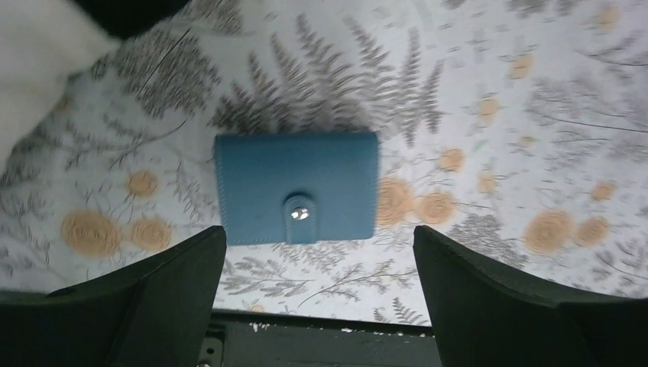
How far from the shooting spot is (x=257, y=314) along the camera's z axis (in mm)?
274

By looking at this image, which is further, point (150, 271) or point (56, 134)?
point (56, 134)

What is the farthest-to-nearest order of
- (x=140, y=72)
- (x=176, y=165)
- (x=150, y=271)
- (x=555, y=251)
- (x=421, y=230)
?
(x=555, y=251) > (x=176, y=165) > (x=140, y=72) > (x=421, y=230) > (x=150, y=271)

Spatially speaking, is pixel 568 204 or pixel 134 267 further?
pixel 568 204

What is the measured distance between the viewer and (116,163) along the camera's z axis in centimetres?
21.8

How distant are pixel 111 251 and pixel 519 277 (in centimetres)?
26.1

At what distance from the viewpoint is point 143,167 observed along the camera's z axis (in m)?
0.221

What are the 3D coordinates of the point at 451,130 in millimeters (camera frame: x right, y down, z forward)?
(90, -40, 234)

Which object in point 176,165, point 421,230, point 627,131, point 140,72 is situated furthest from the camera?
point 627,131

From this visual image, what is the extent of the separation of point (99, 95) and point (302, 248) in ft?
0.557

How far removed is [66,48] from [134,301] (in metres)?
0.094

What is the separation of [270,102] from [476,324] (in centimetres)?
17.4

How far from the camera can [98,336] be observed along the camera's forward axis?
64 millimetres

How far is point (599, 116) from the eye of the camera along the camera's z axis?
24.3 cm

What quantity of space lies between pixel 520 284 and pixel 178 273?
0.306 ft

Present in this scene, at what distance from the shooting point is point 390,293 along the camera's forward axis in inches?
11.07

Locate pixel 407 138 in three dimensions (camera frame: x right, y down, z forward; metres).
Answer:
(0.058, -0.035, 0.233)

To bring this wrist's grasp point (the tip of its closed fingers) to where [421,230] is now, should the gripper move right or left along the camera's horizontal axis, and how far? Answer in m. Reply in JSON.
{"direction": "right", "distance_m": 0.043}

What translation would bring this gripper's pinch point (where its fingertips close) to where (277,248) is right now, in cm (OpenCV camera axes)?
(-3.5, 2.8, 10.4)

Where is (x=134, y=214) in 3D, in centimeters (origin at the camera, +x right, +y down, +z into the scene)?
(-13.5, 1.9, 23.2)

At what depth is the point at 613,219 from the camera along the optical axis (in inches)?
10.97

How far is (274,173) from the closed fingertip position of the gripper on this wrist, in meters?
0.069

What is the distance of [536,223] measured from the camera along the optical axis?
271 mm

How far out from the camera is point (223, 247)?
0.470 feet

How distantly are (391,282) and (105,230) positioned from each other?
0.733 feet

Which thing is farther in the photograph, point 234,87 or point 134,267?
point 234,87

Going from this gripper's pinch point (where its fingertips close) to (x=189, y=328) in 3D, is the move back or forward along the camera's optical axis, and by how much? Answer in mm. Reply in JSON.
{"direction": "back", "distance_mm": 42}
